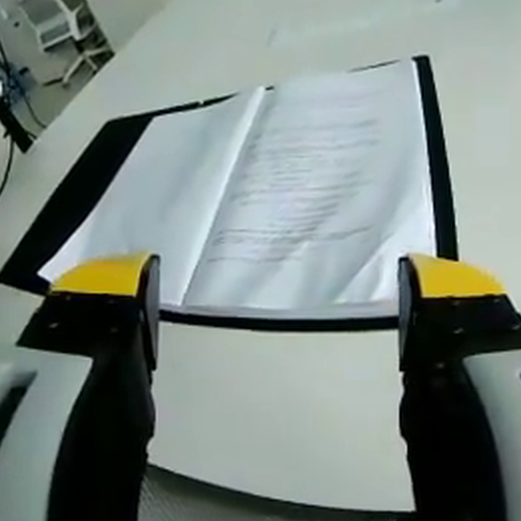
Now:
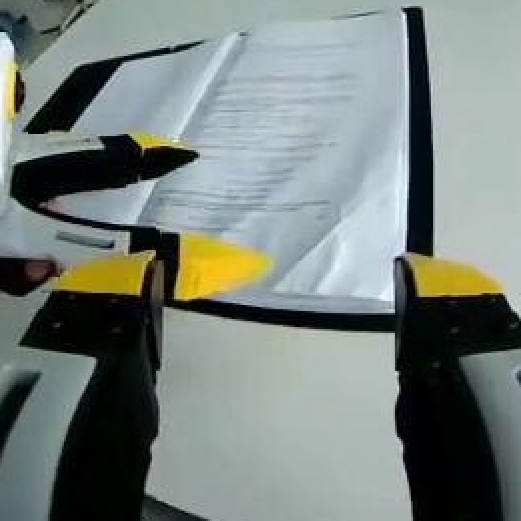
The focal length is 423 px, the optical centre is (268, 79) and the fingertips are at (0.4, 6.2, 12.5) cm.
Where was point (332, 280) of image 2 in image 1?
[381, 290]
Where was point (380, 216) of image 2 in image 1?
[414, 236]
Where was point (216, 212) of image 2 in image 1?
[273, 245]
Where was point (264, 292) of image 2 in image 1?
[323, 305]
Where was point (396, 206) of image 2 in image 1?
[425, 226]
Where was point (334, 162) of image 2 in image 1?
[371, 196]
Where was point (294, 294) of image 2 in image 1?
[349, 304]
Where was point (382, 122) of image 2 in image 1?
[407, 159]
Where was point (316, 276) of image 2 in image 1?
[368, 289]
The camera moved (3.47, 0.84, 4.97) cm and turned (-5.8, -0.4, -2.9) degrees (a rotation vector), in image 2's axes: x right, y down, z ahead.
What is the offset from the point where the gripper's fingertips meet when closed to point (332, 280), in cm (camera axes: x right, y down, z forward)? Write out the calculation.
In image 1: (381, 290)
Lens distortion: too large to triangulate
Depth: about 19.9 cm
Right of the camera: about 3.3 cm
Down from the camera: about 10.4 cm
Offset = (right, down, depth) - fingertips = (3.3, 10.4, 19.9) - (0.4, 6.2, 12.5) = (2.9, 4.2, 7.4) cm
Is that point where the fingertips would close? no
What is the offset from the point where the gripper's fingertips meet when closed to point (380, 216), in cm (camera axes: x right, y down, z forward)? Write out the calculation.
In image 1: (414, 236)
Lens distortion: too large to triangulate
Depth: about 22.1 cm
Right of the camera: about 6.2 cm
Down from the camera: about 7.7 cm
Offset = (right, down, depth) - fingertips = (6.2, 7.7, 22.1) - (0.4, 6.2, 12.5) = (5.8, 1.5, 9.6) cm
Is that point where the fingertips would close? no
